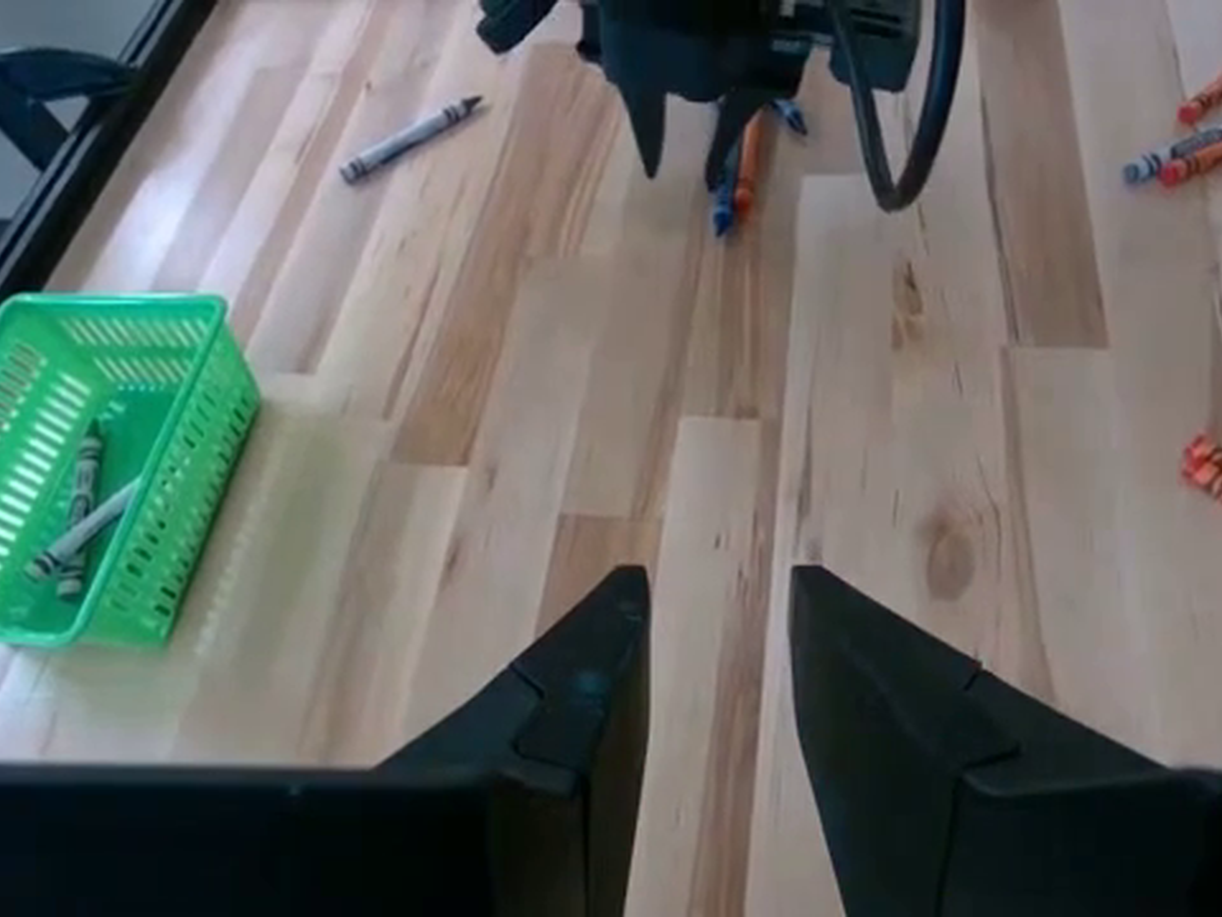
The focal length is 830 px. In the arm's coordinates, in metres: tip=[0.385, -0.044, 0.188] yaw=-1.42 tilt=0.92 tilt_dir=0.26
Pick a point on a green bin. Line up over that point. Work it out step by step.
Green bin: at (123, 360)
Spot straight below the gripper: (772, 831)
Error right in the image ≈ -0.287 m
Error up in the image ≈ 0.207 m
Image right, in the arm's axes = (cos(yaw), sin(yaw)) = (cos(-1.42), sin(-1.42)) = (0.150, -0.989)
Image up, in the arm's axes = (-sin(yaw), cos(yaw)) = (0.989, 0.150)
Move = error right × image right + error up × image up = -0.287 × (0.150, -0.989) + 0.207 × (0.989, 0.150) = (0.162, 0.315) m
New position = tip + move = (0.385, -0.044) + (0.162, 0.315) = (0.547, 0.271) m
Length of the move = √(0.162² + 0.315²) = 0.354 m
Lined up before moving (within 0.02 m)? 0.354 ≥ 0.02, so no
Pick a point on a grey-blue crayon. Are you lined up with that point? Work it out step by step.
Grey-blue crayon: at (456, 113)
Spot straight below the gripper: (772, 831)
Error right in the image ≈ -0.146 m
Error up in the image ≈ 0.374 m
Image right, in the arm's axes = (cos(yaw), sin(yaw)) = (cos(-1.42), sin(-1.42)) = (0.150, -0.989)
Image up, in the arm's axes = (-sin(yaw), cos(yaw)) = (0.989, 0.150)
Move = error right × image right + error up × image up = -0.146 × (0.150, -0.989) + 0.374 × (0.989, 0.150) = (0.348, 0.200) m
New position = tip + move = (0.385, -0.044) + (0.348, 0.200) = (0.733, 0.156) m
Length of the move = √(0.348² + 0.200²) = 0.401 m
Lined up (within 0.02 m)? 0.401 ≥ 0.02, so no
